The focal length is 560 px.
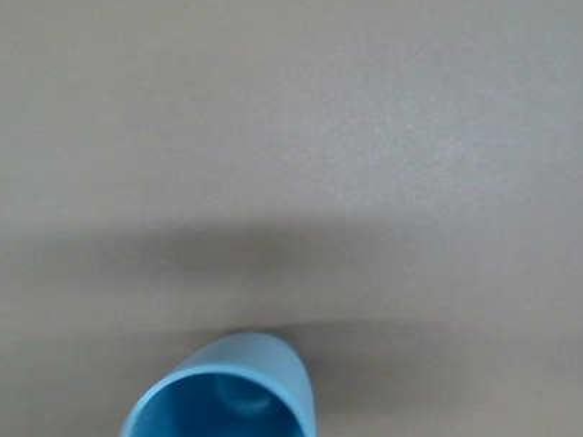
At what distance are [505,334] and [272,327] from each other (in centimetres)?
13.2

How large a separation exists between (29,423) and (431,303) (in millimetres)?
244

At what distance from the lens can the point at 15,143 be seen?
32.5 cm

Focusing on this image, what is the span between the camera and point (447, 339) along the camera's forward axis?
0.999 feet

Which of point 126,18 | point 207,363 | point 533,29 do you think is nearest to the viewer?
point 207,363

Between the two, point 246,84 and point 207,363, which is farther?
point 246,84

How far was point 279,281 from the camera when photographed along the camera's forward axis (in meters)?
0.314

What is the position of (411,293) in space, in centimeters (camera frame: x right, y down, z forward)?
(6.7, 4.2, 30.6)

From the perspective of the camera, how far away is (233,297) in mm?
317

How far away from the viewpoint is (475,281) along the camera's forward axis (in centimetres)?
30.1

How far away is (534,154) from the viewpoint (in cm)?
29.5

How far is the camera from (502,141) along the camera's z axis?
0.297 m

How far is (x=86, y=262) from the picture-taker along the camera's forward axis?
12.79 inches

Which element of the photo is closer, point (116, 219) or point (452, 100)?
point (452, 100)

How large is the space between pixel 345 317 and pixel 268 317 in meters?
0.043

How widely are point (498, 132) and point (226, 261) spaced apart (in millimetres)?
164

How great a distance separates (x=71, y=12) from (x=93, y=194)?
0.316 ft

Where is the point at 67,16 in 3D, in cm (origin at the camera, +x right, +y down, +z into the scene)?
(-11.8, -10.6, 31.9)

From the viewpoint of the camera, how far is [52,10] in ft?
1.048

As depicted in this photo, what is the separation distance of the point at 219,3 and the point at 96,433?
0.823ft

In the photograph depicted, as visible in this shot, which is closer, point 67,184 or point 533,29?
point 533,29

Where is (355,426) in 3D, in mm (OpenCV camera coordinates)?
(36, 120, 312)

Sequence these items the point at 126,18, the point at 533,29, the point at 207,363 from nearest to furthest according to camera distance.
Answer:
the point at 207,363
the point at 533,29
the point at 126,18
